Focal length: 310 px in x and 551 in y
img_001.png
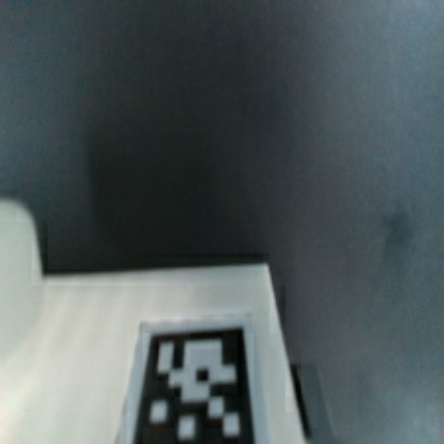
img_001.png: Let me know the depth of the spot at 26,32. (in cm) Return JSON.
{"estimate_cm": 6.9}
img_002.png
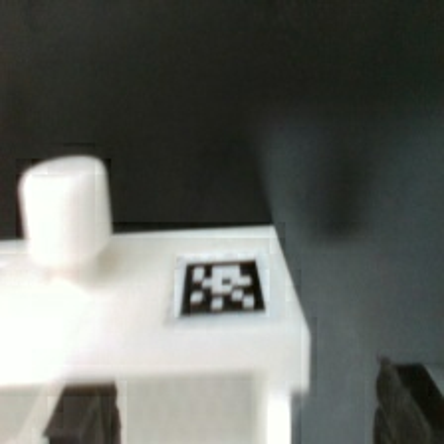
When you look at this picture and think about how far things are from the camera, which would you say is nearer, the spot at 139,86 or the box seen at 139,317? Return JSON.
{"estimate": "box seen at 139,317"}
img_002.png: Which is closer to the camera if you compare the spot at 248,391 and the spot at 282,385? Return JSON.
{"estimate": "spot at 282,385"}
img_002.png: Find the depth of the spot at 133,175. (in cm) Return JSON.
{"estimate_cm": 10.0}
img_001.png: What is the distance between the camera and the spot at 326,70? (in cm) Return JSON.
{"estimate_cm": 7.3}
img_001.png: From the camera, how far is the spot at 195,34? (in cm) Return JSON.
{"estimate_cm": 7.0}
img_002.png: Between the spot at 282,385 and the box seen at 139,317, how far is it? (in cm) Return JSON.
{"estimate_cm": 3.2}
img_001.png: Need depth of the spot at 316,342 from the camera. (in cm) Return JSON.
{"estimate_cm": 8.8}
